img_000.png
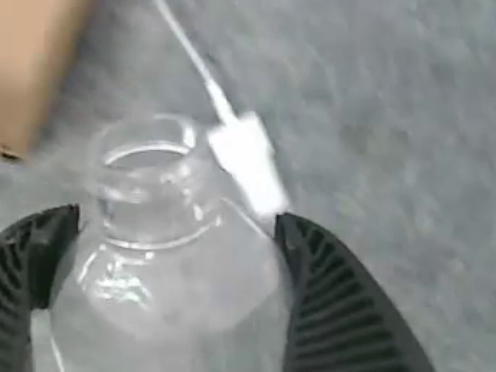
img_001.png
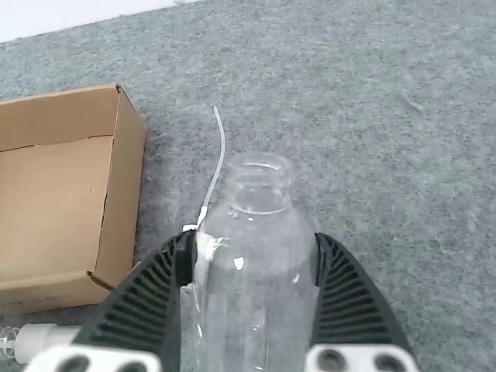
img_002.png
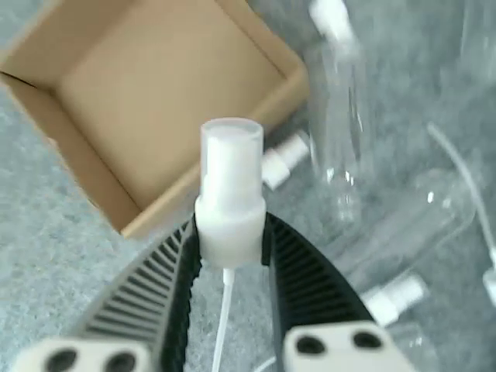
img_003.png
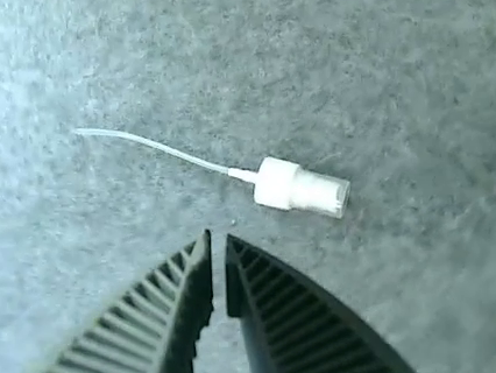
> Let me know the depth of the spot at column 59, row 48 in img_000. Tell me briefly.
That's 0.252 metres.
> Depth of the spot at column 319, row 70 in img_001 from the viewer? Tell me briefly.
It's 0.335 metres away.
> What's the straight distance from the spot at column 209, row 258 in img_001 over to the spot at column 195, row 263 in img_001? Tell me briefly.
Best guess: 0.005 metres.
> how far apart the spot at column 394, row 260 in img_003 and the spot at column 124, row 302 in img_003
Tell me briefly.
They're about 0.164 metres apart.
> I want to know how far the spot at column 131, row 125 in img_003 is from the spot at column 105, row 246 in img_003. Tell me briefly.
It's about 0.066 metres.
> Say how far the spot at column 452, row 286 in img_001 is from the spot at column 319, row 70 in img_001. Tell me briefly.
Somewhere around 0.218 metres.
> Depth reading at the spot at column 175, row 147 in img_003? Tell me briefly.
0.277 metres, roughly.
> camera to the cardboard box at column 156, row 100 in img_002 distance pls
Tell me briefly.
Approximately 0.279 metres.
